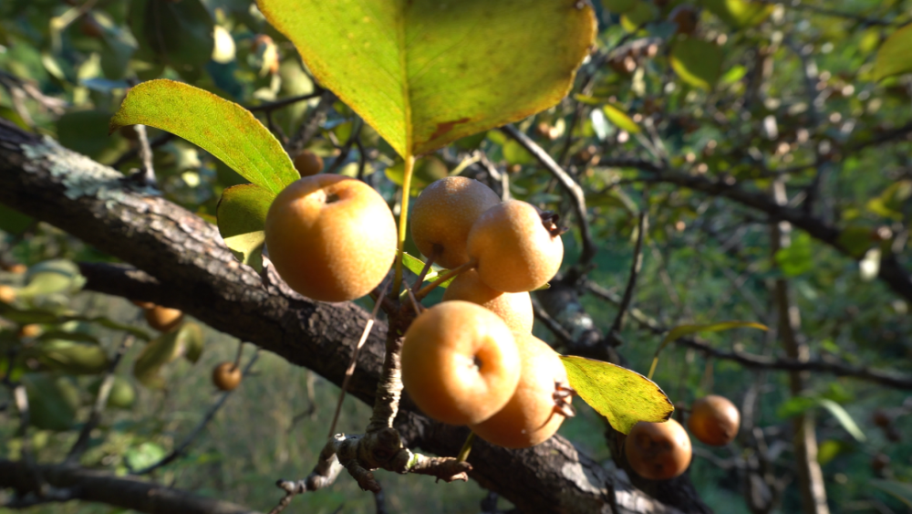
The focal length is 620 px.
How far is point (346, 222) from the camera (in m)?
0.097
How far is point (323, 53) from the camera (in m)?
0.099
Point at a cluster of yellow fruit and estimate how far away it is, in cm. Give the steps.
Location: (473, 311)
Opposite edges: (301, 180), (569, 404)
Span in the image = √((569 - 301)² + (404 - 180)²) = 349 px
True span ≈ 5.8 cm
Distance from the camera = focal length × true span / span in the image = 620 × 5.8 / 349 = 10.3 cm
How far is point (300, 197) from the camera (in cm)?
9.8
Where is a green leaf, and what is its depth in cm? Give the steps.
Location: (210, 129)
Opposite edges: (129, 90), (299, 176)
Span in the image = √((299 - 129)² + (176 - 90)²) = 191 px
True span ≈ 3.5 cm
Distance from the camera = focal length × true span / span in the image = 620 × 3.5 / 191 = 11.4 cm
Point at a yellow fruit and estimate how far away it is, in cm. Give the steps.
Location: (331, 237)
Opposite edges: (271, 206), (388, 268)
Span in the image = √((388 - 271)² + (268 - 206)²) = 132 px
True span ≈ 2.1 cm
Distance from the camera = focal length × true span / span in the image = 620 × 2.1 / 132 = 9.9 cm
